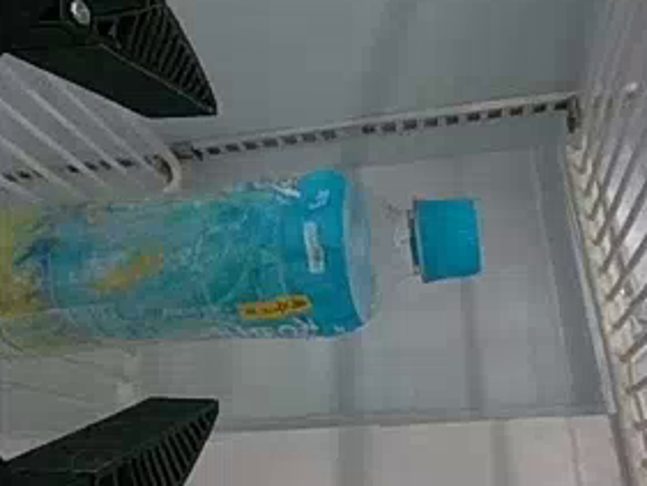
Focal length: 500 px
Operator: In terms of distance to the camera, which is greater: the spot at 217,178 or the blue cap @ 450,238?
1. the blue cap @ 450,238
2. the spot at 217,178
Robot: 2. the spot at 217,178
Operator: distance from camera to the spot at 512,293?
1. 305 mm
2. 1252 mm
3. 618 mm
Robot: 1. 305 mm
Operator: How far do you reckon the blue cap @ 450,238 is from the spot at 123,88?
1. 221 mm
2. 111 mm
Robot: 2. 111 mm
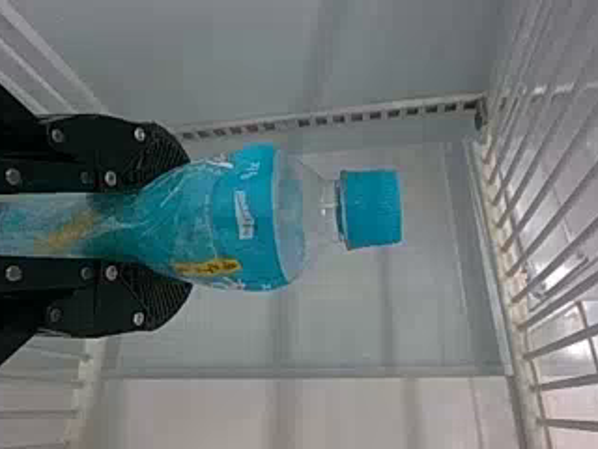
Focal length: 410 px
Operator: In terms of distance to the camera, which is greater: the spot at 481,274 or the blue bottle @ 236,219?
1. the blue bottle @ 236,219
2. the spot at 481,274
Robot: 2. the spot at 481,274
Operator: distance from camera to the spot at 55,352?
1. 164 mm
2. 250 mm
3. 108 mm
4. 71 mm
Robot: 2. 250 mm
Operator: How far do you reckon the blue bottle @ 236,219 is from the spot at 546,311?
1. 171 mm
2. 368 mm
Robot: 1. 171 mm
